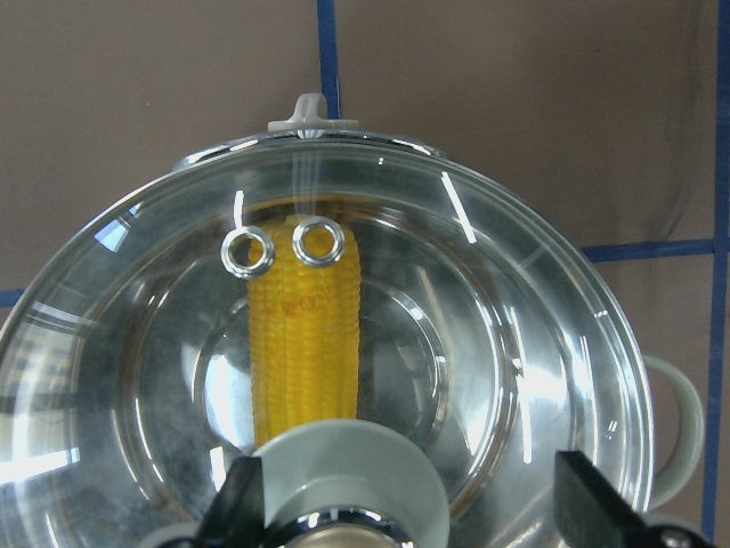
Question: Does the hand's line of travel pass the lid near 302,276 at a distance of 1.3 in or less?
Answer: No.

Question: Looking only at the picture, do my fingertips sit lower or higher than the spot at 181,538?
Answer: In the picture, the fingertips appear higher than the spot at 181,538.

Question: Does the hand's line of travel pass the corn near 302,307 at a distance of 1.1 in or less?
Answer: No.

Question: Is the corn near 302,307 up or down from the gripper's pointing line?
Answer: It's up in the gripper's frame.

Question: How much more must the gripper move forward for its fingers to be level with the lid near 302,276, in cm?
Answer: Still 6.8 cm.

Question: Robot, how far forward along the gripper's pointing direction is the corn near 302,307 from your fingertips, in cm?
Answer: 6.9 cm along the approach axis.

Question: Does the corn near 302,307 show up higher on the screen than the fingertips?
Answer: Yes.

